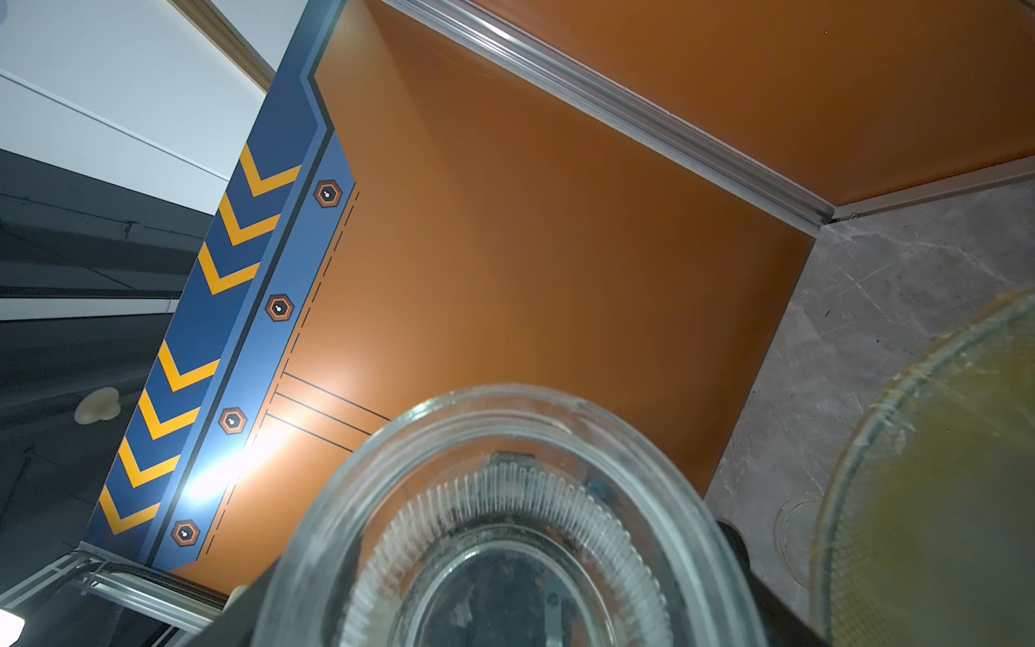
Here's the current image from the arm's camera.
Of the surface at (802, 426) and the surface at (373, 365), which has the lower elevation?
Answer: surface at (802, 426)
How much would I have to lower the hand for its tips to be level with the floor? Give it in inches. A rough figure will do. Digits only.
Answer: 18
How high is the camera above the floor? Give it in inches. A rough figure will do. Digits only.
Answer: 19
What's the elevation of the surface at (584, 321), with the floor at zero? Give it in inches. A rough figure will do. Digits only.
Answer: 12
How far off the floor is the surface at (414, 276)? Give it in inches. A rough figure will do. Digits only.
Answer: 24
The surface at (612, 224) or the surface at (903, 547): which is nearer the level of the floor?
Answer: surface at (903, 547)
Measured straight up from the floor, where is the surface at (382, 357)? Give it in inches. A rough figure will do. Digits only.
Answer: 23
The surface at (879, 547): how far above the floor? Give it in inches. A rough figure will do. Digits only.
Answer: 10
